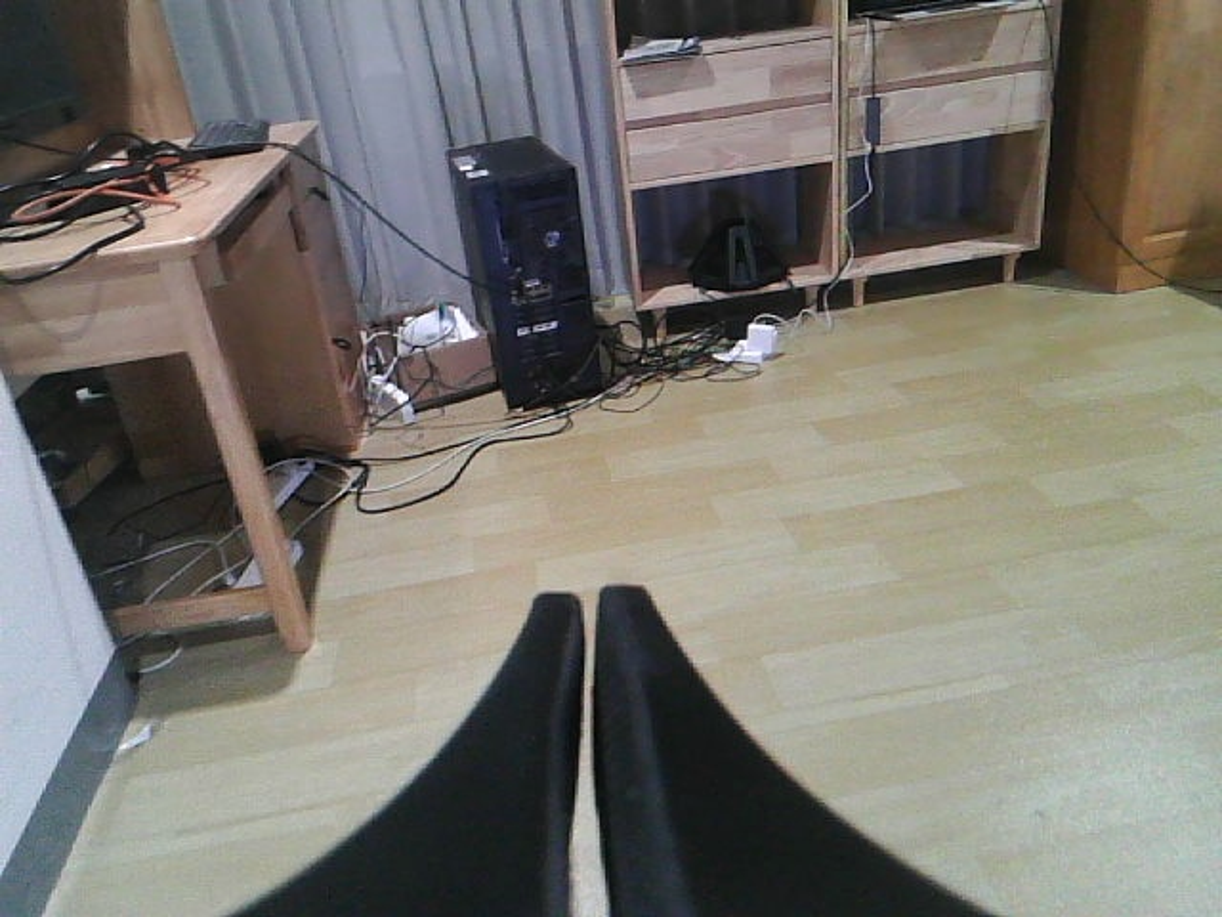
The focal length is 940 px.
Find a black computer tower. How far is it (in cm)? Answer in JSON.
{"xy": [516, 190], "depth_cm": 216.4}
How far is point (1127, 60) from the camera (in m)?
2.40
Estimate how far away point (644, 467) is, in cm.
208.3
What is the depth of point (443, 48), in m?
2.72
